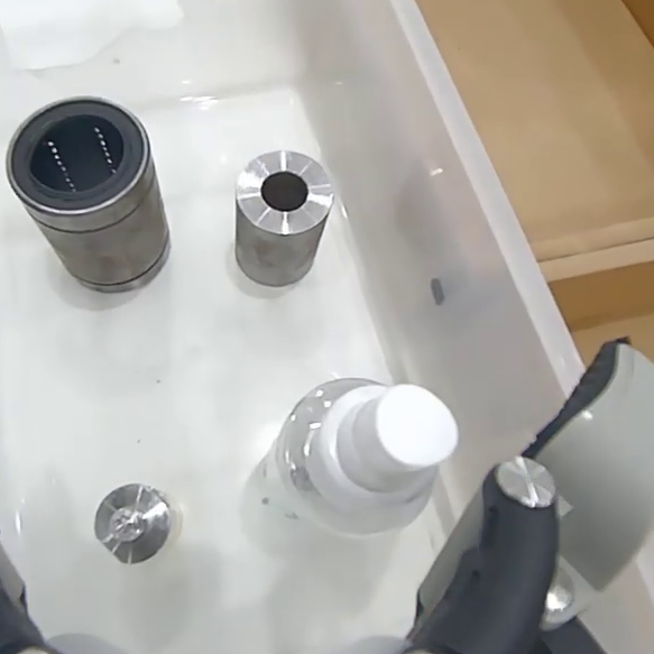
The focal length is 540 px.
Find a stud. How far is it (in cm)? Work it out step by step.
Pixel: (131, 519)
Edges: (107, 495), (161, 548)
Size in the image = sqrt((161 - 107)^2 + (548 - 495)^2) = 76 px
Physical size ≈ 2.5 cm
Depth = focal length * physical size / size in the image = 540 * 2.5 / 76 = 17.8 cm
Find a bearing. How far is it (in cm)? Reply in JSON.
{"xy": [90, 205], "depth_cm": 18.4}
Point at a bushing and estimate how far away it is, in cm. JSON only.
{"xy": [279, 218], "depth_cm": 20.5}
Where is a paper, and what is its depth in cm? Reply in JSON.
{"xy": [79, 5], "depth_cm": 22.2}
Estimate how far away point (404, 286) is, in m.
0.221
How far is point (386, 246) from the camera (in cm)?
23.2
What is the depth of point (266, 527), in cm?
21.8
